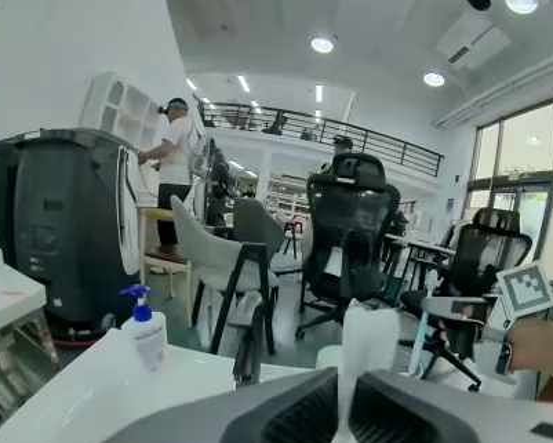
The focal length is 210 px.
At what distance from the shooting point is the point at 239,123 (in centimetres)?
638.3

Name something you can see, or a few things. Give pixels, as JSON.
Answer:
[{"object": "flat white tube", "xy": [364, 342]}]

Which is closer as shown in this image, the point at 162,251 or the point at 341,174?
the point at 341,174

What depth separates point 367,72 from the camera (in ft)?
16.414

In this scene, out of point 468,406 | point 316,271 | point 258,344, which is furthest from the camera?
point 316,271

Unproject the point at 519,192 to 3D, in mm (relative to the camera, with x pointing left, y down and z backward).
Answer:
(-4505, -883, -2345)

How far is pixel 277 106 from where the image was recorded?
6323 millimetres

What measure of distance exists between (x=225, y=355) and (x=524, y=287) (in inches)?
48.37

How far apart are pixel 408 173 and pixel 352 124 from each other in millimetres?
2136

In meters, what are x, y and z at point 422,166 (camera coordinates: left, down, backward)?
(-4.084, -1.814, -5.108)

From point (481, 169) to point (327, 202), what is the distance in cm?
528.7

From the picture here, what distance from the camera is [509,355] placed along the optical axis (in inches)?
4.49

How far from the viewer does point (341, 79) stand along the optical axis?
541.0 centimetres

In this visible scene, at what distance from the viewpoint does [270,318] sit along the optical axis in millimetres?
982

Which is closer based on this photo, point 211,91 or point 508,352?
point 508,352

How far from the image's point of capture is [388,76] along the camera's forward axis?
486.8cm

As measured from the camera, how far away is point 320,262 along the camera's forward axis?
1.149 meters

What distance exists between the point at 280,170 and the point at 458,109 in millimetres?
5241
